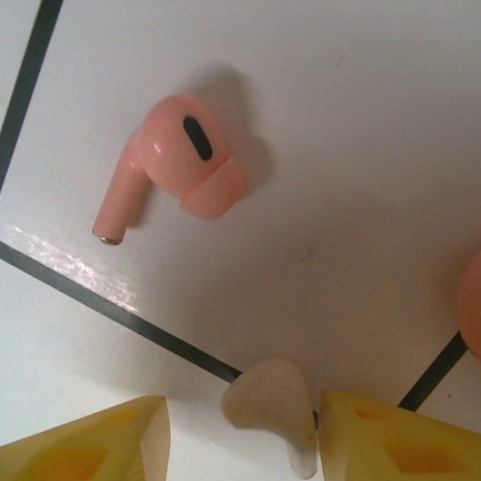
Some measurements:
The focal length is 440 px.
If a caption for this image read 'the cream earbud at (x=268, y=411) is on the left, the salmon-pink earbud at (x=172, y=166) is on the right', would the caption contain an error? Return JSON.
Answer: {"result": "yes"}
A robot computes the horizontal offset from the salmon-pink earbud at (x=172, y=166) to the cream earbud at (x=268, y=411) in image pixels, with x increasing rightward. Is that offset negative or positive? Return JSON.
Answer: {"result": "positive"}
